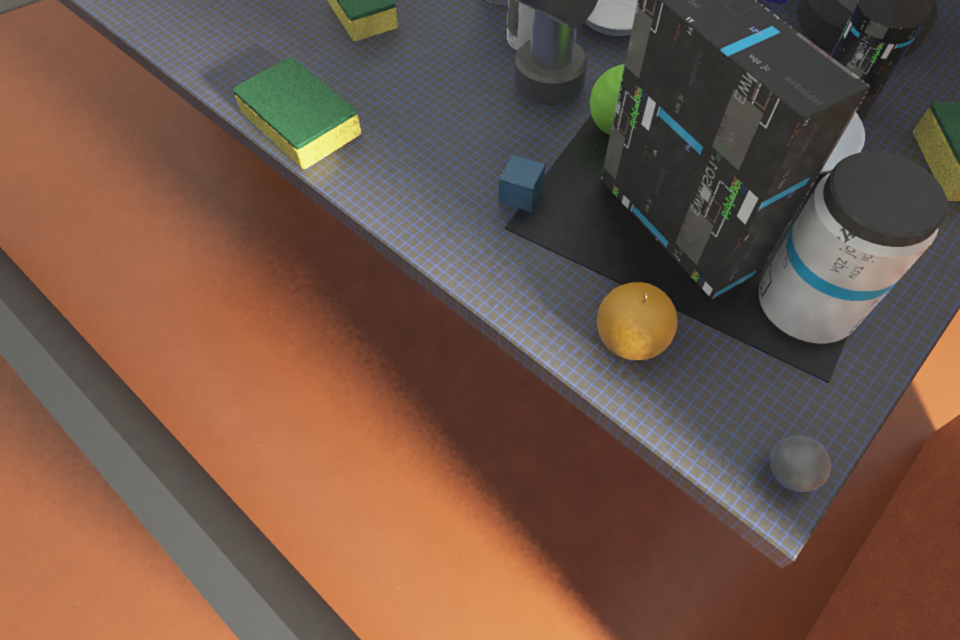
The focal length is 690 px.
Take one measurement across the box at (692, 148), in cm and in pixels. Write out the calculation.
Real size ~ 20.8 cm
Opposite edges: (646, 228), (772, 13)
Size in the image = sqrt((772 - 646)**2 + (228 - 13)**2) = 249 px
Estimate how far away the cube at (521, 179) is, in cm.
64.8
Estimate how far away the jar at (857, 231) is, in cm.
50.7
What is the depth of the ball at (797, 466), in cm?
48.9
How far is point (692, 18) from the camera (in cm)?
48.3
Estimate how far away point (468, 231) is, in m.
0.651
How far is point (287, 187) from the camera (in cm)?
167.2
